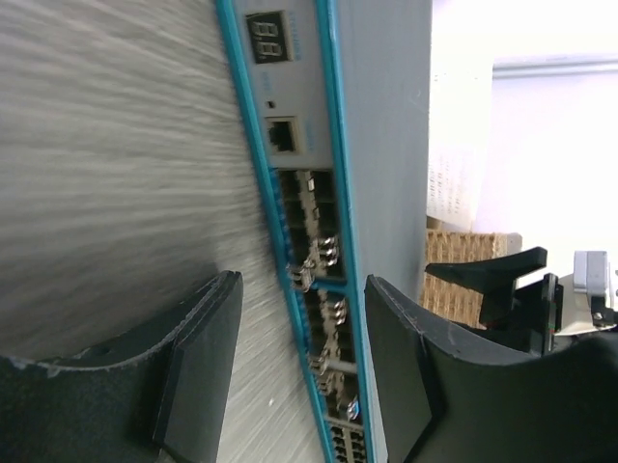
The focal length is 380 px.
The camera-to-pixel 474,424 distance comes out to 59 millimeters.
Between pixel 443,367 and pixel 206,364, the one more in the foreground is pixel 443,367.
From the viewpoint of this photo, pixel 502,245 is 618 millimeters away.
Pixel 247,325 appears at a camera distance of 173 millimeters.
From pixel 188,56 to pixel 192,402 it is 104 millimeters.
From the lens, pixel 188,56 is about 122 millimeters away.
